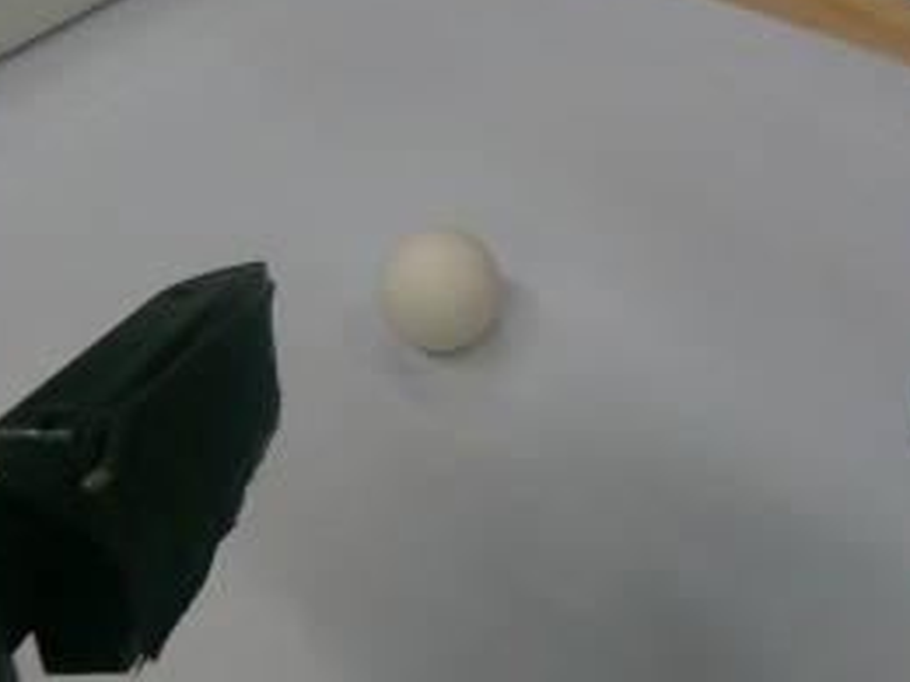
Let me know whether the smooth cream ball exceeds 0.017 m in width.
yes
